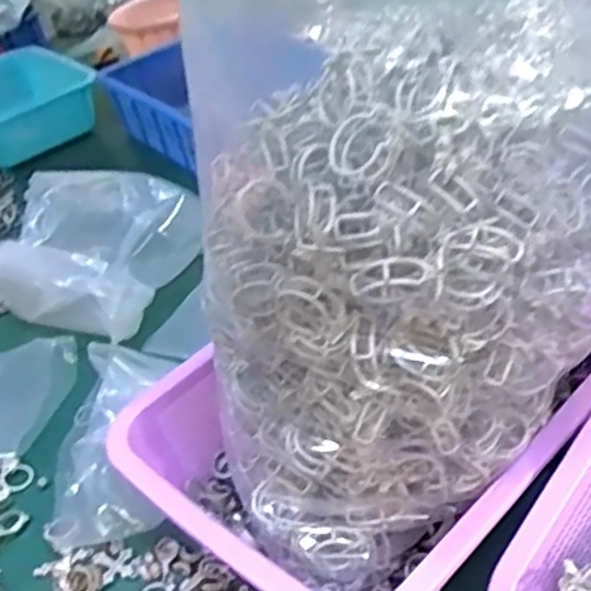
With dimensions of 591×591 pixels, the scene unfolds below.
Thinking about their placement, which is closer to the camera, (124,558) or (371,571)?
(371,571)

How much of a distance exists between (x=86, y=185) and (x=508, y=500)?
0.488 metres

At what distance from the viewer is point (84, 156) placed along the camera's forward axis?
100.9cm

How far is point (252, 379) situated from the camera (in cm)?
36.9

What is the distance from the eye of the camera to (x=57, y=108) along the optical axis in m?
0.959

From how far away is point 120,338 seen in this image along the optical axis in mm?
608

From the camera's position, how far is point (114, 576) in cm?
44.8

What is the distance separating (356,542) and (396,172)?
0.599ft

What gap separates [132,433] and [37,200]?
302mm

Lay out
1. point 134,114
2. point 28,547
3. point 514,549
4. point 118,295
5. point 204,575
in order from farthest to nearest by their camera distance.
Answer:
point 134,114 → point 118,295 → point 28,547 → point 204,575 → point 514,549

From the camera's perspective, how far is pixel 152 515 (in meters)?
0.460

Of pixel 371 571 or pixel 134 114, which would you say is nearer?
pixel 371 571

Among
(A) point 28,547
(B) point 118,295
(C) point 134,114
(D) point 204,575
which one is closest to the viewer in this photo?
(D) point 204,575

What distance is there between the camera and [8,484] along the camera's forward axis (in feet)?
1.735

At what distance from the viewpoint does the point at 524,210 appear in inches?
11.99

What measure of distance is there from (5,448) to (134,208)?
25.9 cm

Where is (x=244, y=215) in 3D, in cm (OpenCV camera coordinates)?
(-2.0, -3.1, 30.1)

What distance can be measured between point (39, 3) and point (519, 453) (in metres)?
1.242

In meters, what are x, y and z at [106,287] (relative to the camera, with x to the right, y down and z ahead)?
(-0.143, -0.005, 0.583)

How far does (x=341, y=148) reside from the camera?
286mm

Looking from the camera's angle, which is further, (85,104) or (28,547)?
(85,104)

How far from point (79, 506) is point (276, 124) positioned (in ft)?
0.967

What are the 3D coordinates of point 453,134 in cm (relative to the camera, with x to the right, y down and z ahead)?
(5.7, -5.7, 27.2)
